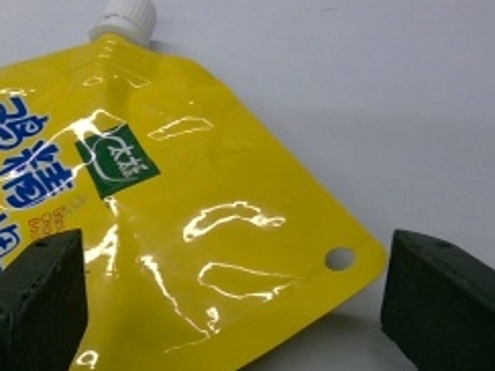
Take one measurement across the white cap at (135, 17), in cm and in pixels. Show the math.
Real size ≈ 2.0 cm
Endpoints: (103, 13), (155, 20)
Apparent size = √((155 - 103)² + (20 - 13)²) = 52 px
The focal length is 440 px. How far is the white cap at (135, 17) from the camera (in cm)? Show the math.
Depth = focal length · real size / apparent size = 440 · 2.0 / 52 = 16.9 cm
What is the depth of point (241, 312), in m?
0.108
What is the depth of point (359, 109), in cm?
15.2
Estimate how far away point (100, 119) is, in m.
0.147
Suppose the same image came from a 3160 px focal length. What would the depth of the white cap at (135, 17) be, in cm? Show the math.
Depth = focal length · real size / apparent size = 3160 · 2.0 / 52 = 121.5 cm
